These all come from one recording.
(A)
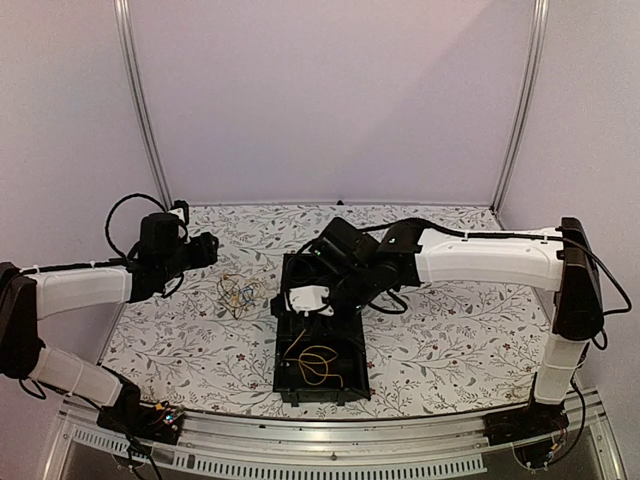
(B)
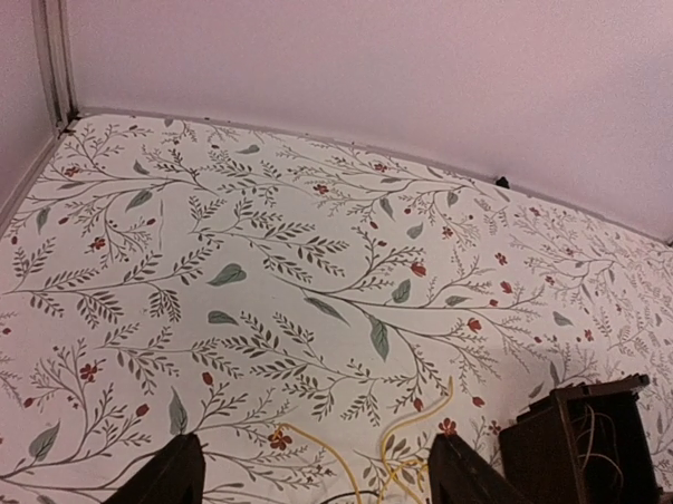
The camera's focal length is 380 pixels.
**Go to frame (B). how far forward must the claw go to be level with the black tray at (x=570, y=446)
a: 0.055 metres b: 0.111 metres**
a

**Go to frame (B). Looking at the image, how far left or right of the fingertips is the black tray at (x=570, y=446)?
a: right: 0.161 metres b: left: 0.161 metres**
a

